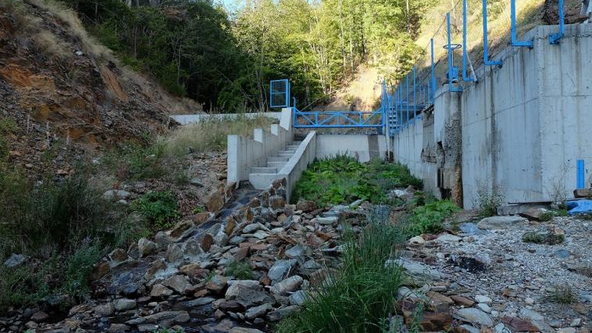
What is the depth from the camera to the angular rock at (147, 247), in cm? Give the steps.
Edges: (144, 237), (144, 256)
True span across the view ~ 26.1 cm
Span in pixels = 256 - 237 = 19 px
Focal length ~ 460 px
Depth = focal length * true span / span in pixels = 460 * 26.1 / 19 = 631.9 cm
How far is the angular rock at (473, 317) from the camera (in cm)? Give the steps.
Edges: (453, 312), (493, 322)
True span across the view ~ 28.3 cm
Span in pixels = sqrt((493 - 453)**2 + (322 - 312)**2) = 41 px
Depth = focal length * true span / span in pixels = 460 * 28.3 / 41 = 317.5 cm
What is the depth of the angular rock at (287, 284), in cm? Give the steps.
Edges: (272, 292), (303, 279)
True span across the view ~ 34.4 cm
Span in pixels = sqrt((303 - 272)**2 + (292 - 279)**2) = 34 px
Depth = focal length * true span / span in pixels = 460 * 34.4 / 34 = 465.4 cm
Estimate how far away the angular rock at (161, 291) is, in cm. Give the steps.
Edges: (150, 290), (173, 290)
True span across the view ~ 24.7 cm
Span in pixels = 173 - 150 = 23 px
Depth = focal length * true span / span in pixels = 460 * 24.7 / 23 = 494.0 cm
